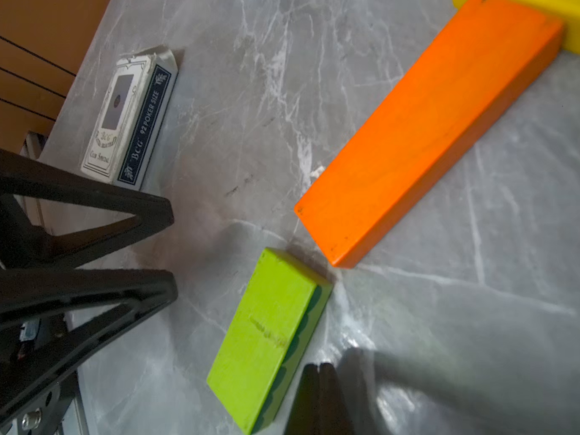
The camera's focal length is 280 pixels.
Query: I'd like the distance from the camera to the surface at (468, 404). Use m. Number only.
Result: 0.075
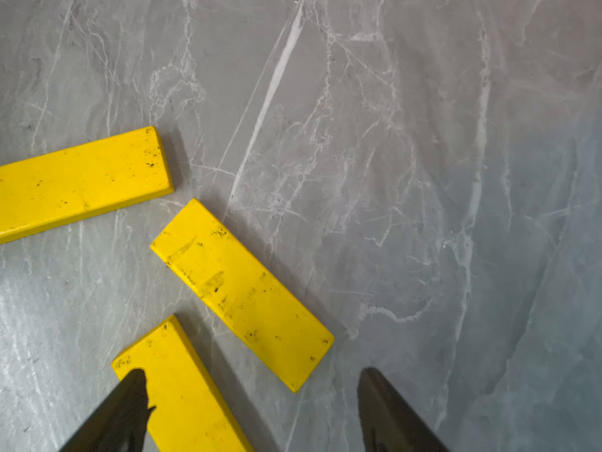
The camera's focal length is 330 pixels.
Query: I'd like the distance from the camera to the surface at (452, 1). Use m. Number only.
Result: 0.209
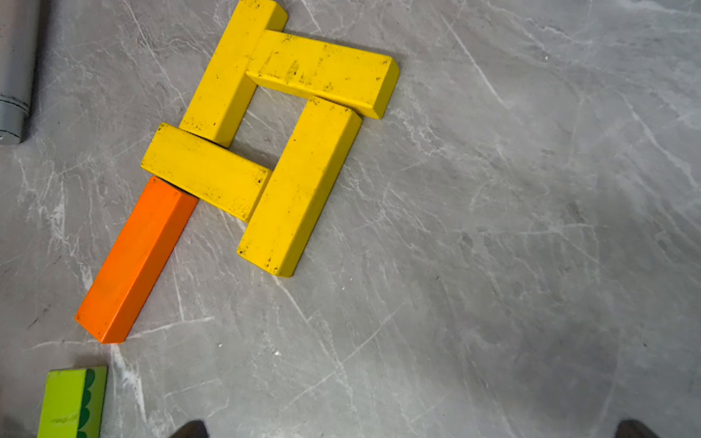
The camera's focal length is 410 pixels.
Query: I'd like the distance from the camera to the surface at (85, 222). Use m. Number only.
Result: 0.307
